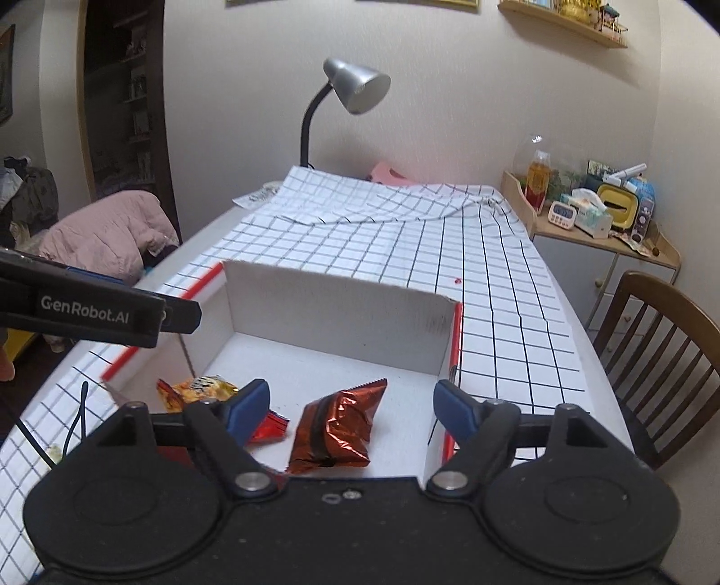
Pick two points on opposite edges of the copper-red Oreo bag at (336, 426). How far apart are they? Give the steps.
Physical span ≈ 6.3 cm
Endpoints: (301, 418), (371, 434)
Apparent span = √((371 − 301)² + (434 − 418)²) = 72 px
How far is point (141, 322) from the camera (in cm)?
10.9
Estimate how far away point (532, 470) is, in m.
0.055
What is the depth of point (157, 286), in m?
0.522
